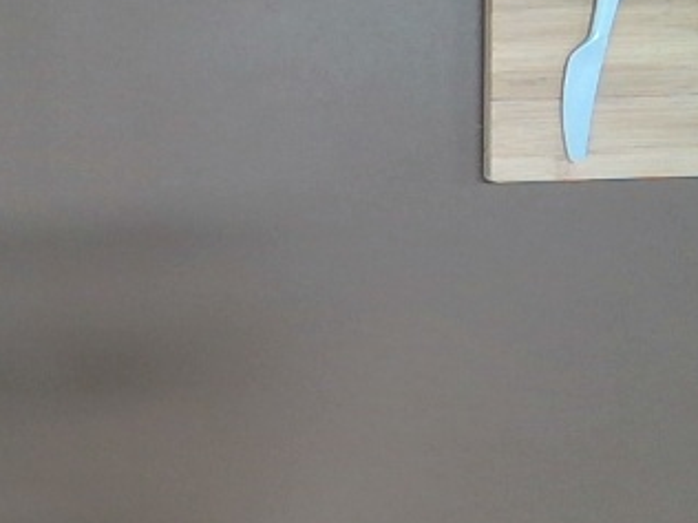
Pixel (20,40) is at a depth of 55.6 cm.
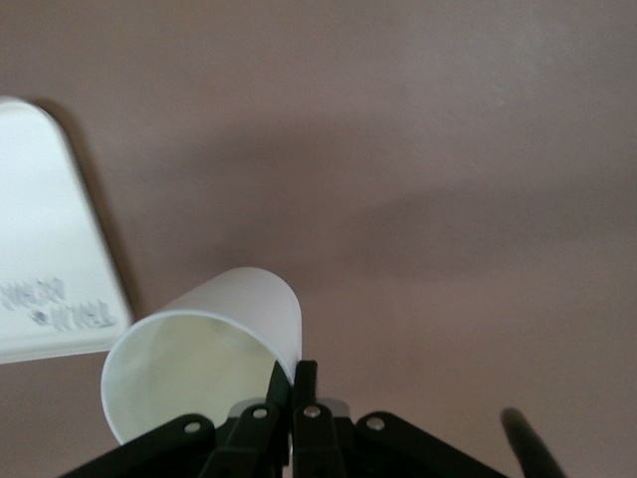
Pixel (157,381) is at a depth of 16.9 cm.
